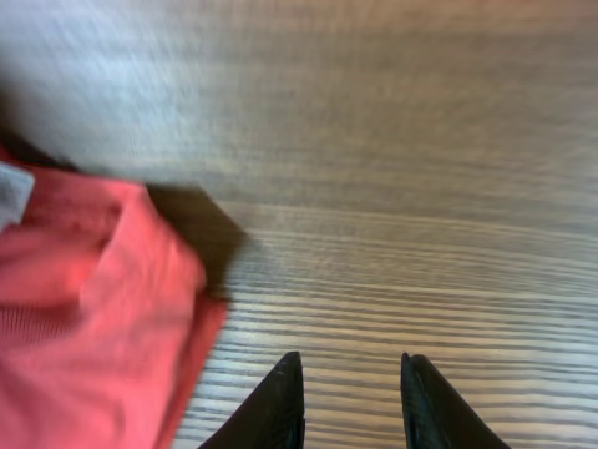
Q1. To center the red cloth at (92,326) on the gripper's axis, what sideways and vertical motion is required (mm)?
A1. left: 132 / down: 56

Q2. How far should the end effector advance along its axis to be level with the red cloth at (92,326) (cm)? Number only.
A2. 8.5

